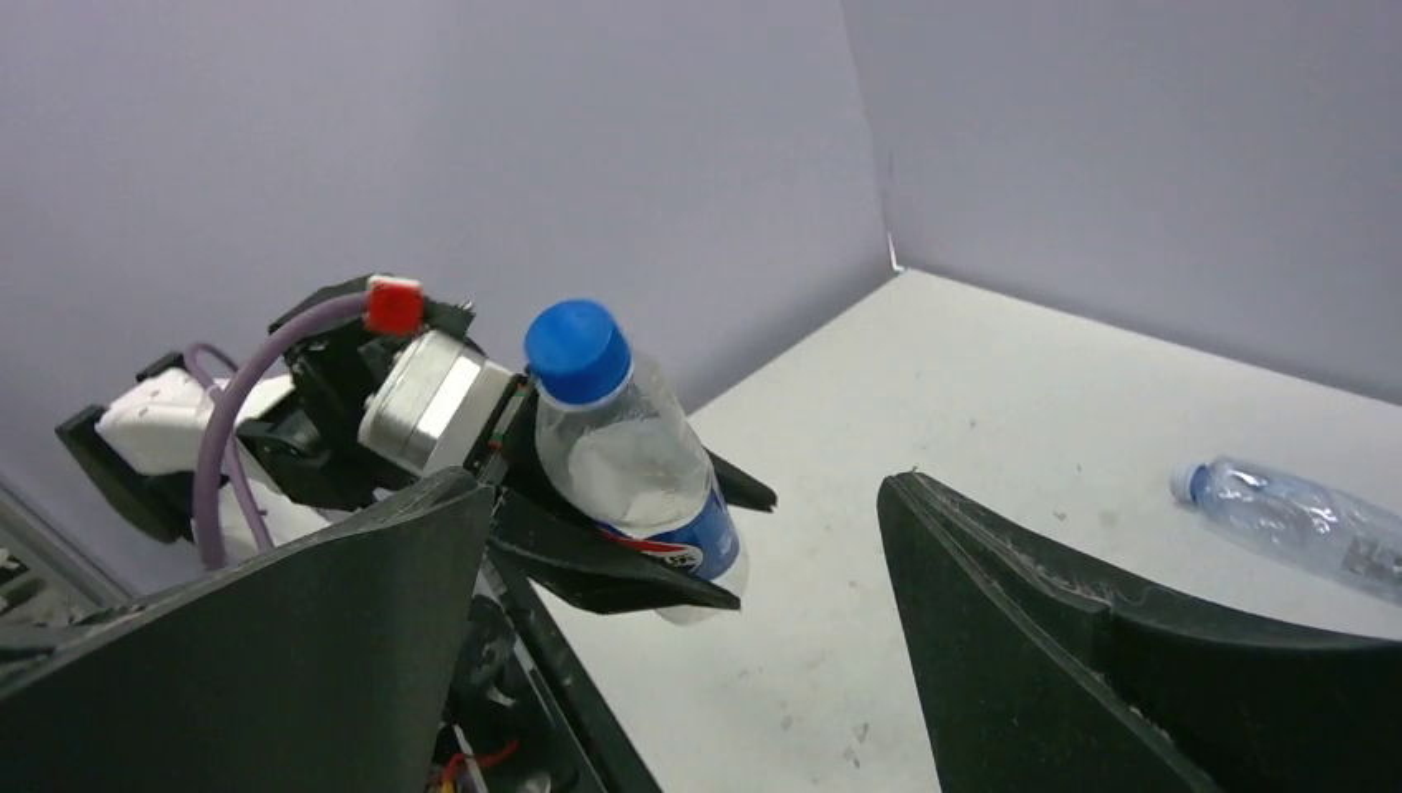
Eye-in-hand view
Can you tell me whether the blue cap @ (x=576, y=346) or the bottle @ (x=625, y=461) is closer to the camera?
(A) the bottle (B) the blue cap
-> B
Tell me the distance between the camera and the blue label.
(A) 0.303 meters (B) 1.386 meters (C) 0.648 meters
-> A
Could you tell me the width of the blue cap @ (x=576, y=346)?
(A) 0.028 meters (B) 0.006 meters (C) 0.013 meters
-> A
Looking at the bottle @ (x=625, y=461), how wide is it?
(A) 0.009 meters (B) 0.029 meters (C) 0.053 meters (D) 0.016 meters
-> C
